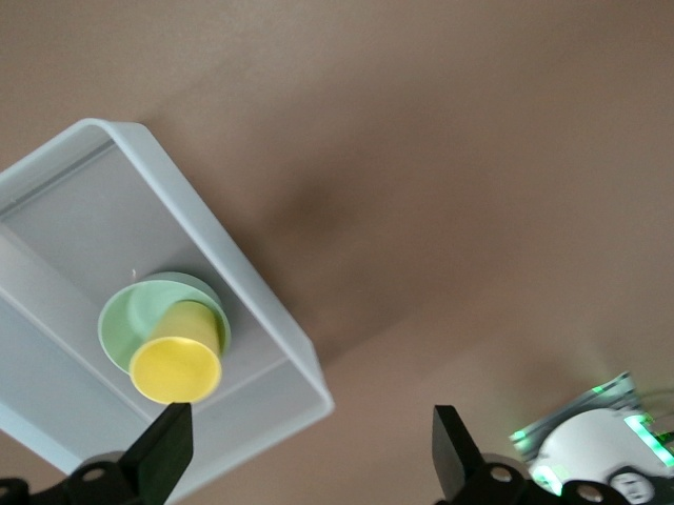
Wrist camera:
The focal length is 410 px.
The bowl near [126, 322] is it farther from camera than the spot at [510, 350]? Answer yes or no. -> No.
